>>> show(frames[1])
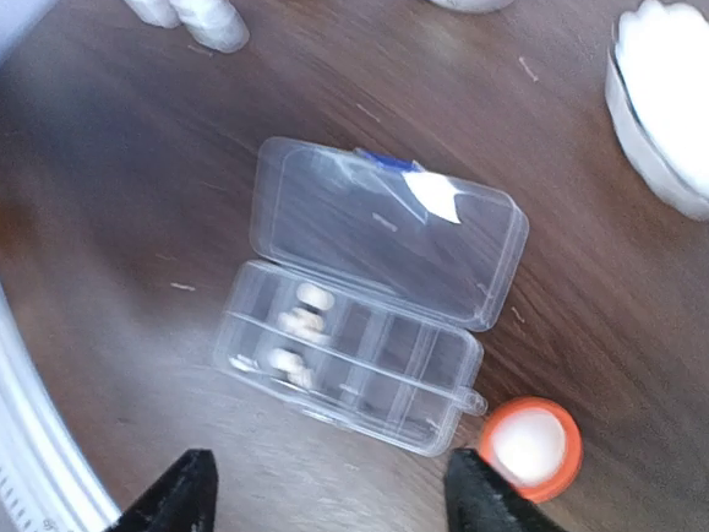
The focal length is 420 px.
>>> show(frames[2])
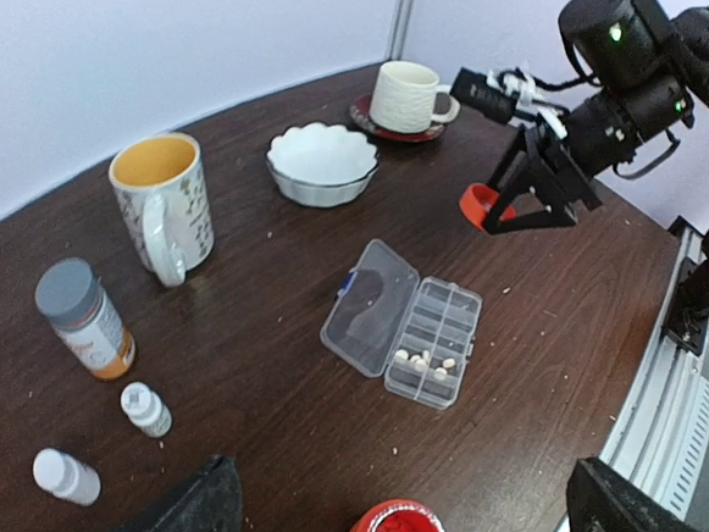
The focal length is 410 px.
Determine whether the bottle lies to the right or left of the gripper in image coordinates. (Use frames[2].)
Left.
